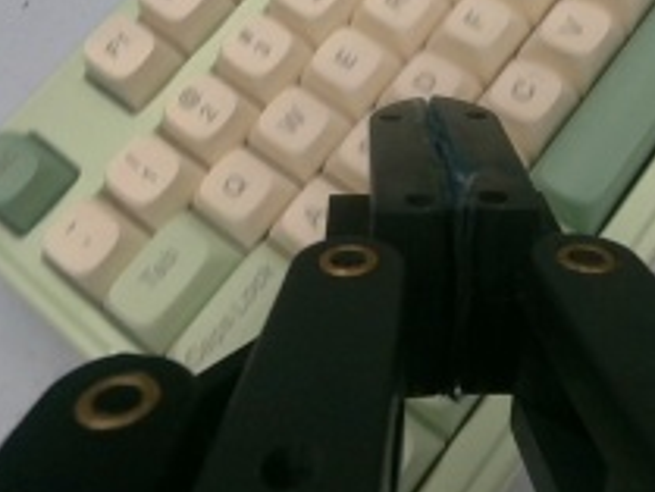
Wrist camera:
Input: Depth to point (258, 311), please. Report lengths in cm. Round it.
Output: 14cm from the camera.
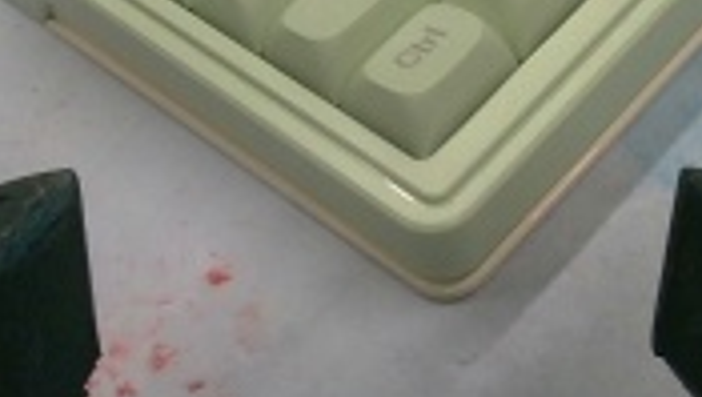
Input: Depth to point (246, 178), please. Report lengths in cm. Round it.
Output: 17cm from the camera.
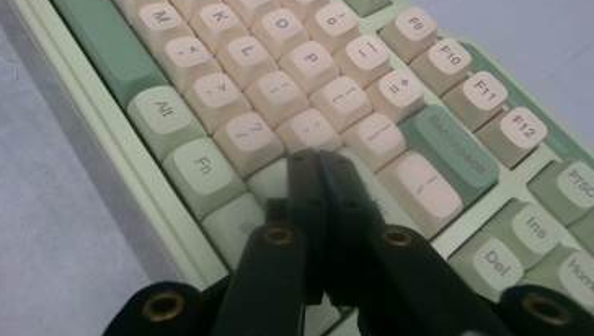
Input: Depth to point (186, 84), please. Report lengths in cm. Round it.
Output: 12cm from the camera.
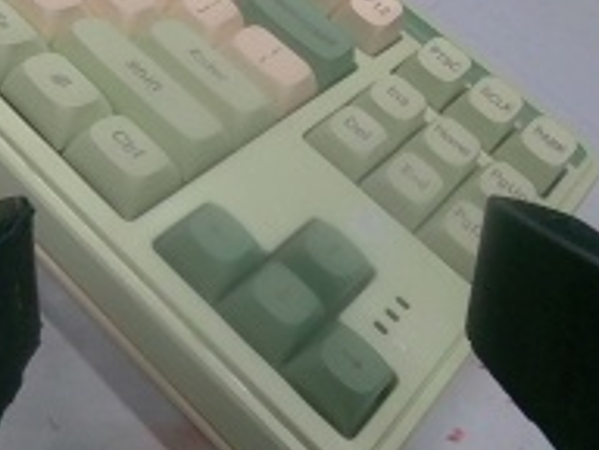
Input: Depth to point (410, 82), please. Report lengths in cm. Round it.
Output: 21cm from the camera.
